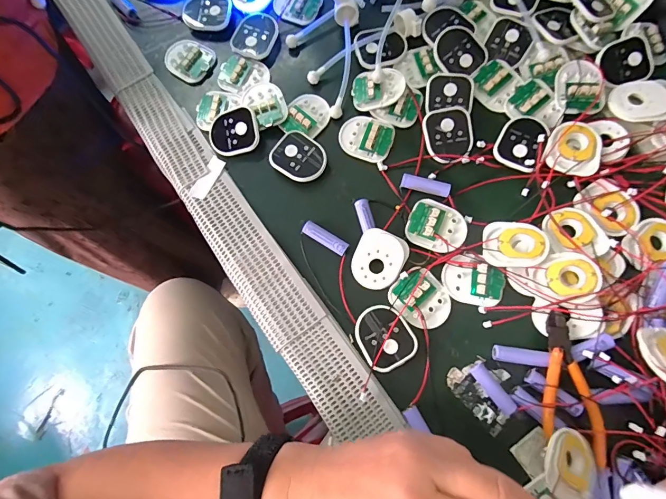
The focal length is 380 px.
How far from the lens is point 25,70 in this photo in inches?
16.52

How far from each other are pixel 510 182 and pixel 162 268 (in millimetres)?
625

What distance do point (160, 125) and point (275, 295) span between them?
23.8cm

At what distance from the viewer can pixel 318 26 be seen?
0.454m

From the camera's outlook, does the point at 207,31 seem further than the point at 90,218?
No

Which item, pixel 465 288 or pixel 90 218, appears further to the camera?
pixel 90 218

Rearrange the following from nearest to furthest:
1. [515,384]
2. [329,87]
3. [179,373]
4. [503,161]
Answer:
[515,384] → [503,161] → [329,87] → [179,373]

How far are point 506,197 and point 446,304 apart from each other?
13.5 cm

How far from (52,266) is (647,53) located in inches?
56.30

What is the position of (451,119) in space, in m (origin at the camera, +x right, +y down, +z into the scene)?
(0.126, -0.138, 0.408)

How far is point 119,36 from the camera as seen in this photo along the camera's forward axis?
0.466 meters

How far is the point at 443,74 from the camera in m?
0.422

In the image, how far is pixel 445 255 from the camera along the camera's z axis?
0.381 meters

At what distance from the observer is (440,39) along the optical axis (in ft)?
1.400

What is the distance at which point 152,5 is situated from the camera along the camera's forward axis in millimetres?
482

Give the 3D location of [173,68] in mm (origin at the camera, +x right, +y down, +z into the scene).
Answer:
(-188, -214, 453)

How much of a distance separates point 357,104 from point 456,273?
215 millimetres

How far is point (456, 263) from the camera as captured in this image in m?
0.384

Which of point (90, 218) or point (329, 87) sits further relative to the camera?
point (90, 218)

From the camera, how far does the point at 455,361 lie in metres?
0.373

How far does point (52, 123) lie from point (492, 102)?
1.660ft

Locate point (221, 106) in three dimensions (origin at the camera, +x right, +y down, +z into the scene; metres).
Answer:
(-0.127, -0.162, 0.435)

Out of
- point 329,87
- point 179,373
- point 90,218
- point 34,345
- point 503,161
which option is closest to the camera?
point 503,161
